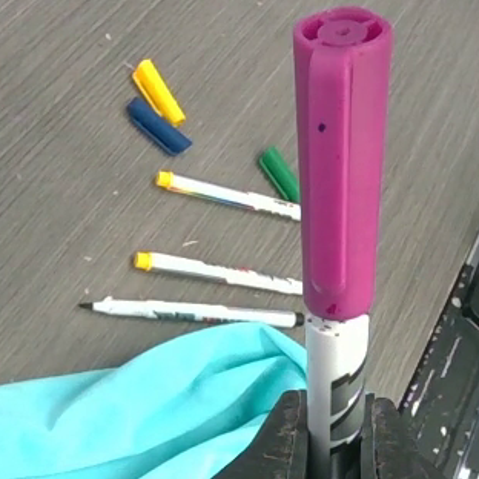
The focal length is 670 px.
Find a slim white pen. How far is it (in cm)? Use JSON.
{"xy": [169, 181], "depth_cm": 39.2}
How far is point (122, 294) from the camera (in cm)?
36.7
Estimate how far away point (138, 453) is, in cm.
33.5
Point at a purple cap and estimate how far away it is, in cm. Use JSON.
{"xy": [341, 36], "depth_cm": 8.0}
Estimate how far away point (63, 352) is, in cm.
34.2
